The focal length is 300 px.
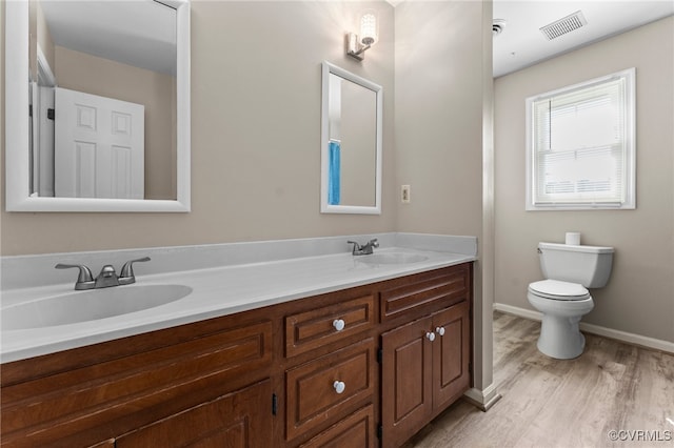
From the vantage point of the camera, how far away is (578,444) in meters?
1.39

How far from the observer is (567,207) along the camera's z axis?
2.64 m

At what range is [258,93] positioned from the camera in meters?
1.43

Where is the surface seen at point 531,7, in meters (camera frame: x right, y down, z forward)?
(1.33, -1.48, 2.07)

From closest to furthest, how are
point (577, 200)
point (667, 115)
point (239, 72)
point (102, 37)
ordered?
point (102, 37) < point (239, 72) < point (667, 115) < point (577, 200)

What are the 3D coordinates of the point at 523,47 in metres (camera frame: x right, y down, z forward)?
(1.58, -1.49, 2.57)

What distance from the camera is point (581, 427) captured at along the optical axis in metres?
1.50

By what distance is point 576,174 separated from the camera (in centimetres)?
263

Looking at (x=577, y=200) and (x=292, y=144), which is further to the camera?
(x=577, y=200)

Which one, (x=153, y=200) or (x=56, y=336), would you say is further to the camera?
(x=153, y=200)

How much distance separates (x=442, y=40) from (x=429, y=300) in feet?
5.09

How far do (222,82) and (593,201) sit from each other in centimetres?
292

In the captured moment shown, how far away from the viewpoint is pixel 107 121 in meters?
1.09

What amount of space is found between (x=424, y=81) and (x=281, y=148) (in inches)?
42.6

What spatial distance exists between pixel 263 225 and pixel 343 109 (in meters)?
0.86

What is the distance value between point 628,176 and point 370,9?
7.55ft

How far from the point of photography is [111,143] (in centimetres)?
110

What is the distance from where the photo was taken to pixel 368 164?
6.45 ft

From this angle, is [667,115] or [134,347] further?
[667,115]

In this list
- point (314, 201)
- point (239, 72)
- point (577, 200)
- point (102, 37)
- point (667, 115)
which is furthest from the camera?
point (577, 200)

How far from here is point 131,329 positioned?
636 mm

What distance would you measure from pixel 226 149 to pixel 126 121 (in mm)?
366

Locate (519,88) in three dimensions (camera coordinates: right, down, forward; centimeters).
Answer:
(178, -132, 296)
